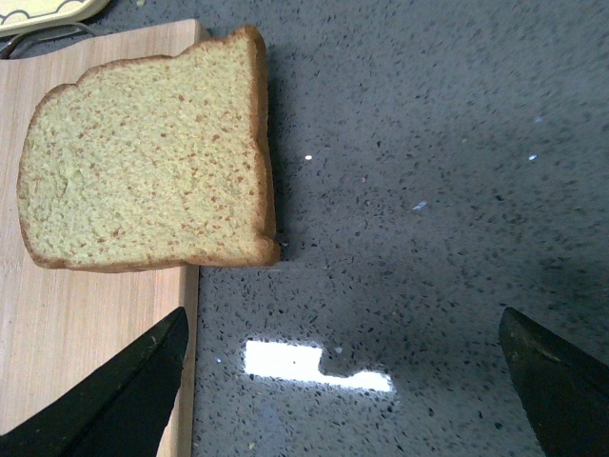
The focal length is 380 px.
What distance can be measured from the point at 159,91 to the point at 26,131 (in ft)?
0.358

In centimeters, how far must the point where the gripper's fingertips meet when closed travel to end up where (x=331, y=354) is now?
8.0

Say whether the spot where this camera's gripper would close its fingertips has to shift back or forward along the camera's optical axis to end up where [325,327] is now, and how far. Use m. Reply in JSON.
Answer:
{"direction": "forward", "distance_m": 0.075}

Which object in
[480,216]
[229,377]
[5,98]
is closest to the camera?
[480,216]

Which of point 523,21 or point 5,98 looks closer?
point 523,21

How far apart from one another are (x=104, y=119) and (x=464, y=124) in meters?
0.178

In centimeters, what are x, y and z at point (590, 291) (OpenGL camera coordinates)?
(11.1, -2.3, -14.6)

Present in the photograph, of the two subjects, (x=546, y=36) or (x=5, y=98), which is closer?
(x=546, y=36)

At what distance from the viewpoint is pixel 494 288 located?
157mm

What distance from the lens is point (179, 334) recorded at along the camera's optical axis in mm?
95

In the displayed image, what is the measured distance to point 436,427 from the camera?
156 mm

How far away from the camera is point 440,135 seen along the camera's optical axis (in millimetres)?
173

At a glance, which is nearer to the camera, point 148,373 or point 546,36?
point 148,373

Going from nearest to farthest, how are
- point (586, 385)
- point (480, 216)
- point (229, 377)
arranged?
1. point (586, 385)
2. point (480, 216)
3. point (229, 377)

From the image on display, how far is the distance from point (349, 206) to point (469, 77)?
80mm

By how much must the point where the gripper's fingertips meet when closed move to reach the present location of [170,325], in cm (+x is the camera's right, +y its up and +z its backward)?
(-4.0, 0.1, 1.1)

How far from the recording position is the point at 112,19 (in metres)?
0.247

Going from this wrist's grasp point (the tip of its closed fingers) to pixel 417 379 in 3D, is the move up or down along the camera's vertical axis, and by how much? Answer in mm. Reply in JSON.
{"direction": "down", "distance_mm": 40}

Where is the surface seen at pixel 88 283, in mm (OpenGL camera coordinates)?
(-117, -27, -202)

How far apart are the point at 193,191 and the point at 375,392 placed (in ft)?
0.397

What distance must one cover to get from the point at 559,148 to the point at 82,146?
22.6 cm

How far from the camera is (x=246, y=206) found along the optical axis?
0.542 ft

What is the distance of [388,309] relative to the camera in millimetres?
168

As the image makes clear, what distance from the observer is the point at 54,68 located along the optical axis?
0.767 feet

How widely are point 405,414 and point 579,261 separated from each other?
94mm

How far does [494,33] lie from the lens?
172mm

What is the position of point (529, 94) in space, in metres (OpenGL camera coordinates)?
(0.098, 0.060, -0.164)
